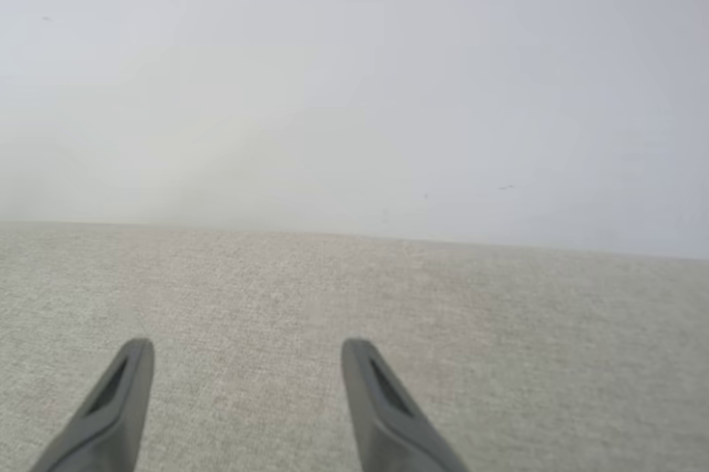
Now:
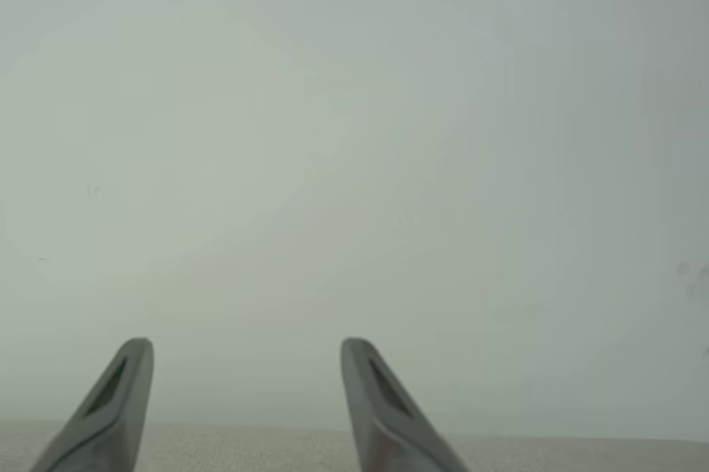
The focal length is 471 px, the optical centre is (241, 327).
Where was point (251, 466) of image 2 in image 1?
[316, 268]
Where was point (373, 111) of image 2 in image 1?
out of view
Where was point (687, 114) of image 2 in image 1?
out of view
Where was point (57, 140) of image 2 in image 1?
out of view
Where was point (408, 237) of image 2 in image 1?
out of view
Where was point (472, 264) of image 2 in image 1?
[675, 6]
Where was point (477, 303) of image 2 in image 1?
[668, 74]
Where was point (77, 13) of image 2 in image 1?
out of view
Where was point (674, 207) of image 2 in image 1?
out of view
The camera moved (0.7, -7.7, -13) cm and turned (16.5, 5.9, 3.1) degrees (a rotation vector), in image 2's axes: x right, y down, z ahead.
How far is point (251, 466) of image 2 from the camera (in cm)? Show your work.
In image 1: (316, 268)
Lens distortion: small
With the camera's turn undone = (316, 268) rotated by (-16.5, -5.9, -3.1) degrees = (267, 402)
Shift in y = 402 − 466 = -64 px
Pixels from centre = 402 − 327 = 75 px
Depth = (focal length × move down − pixels from centre × move ahead) / shift = (471 × (-7.7) − 75 × (-13)) / (-64) = (-3626.7 − (-975)) / (-64) = -2651.7 / (-64) = 41.4 cm
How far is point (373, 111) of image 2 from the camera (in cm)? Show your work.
In image 1: out of view, so can't triangulate
Depth by eye ≈ 53.0 cm
